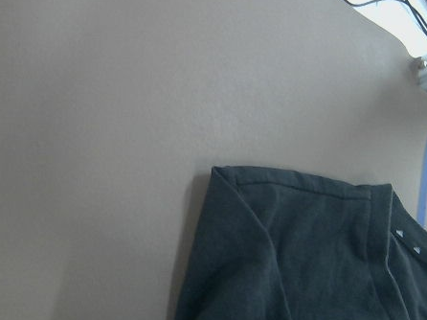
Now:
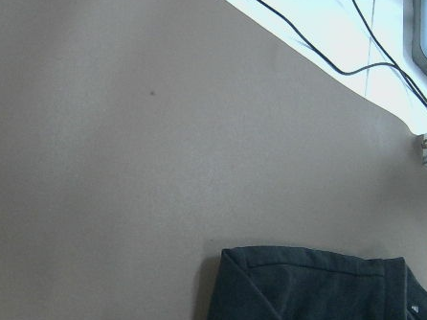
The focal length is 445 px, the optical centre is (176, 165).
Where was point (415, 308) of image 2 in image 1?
[400, 233]
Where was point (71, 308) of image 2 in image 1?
[66, 210]
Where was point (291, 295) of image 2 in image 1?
[278, 213]
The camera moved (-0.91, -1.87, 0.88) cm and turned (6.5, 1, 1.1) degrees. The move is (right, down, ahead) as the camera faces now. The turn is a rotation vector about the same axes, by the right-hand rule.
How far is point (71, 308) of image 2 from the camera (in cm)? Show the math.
In image 1: (66, 210)
Lens distortion: small
With the camera's turn undone = (66, 210) rotated by (-6.5, -1, -1.1) degrees = (57, 264)
Shift in y = 264 − 308 = -44 px
Pixels from centre = 264 − 165 = 99 px
Depth = (focal length × move down − pixels from centre × move ahead) ÷ shift = (445 × (-1.87) − 99 × 0.88) ÷ (-44) = (-832.15 − 87.12) ÷ (-44) = -919.27 ÷ (-44) = 20.9 cm
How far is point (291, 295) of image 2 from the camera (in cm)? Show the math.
In image 1: (278, 213)
Lens distortion: small
With the camera's turn undone = (278, 213) rotated by (-6.5, -1, -1.1) degrees = (273, 263)
Shift in y = 263 − 295 = -32 px
Pixels from centre = 263 − 165 = 98 px
Depth = (focal length × move down − pixels from centre × move ahead) ÷ shift = (445 × (-1.87) − 98 × 0.88) ÷ (-32) = (-832.15 − 86.24) ÷ (-32) = -918.39 ÷ (-32) = 28.7 cm
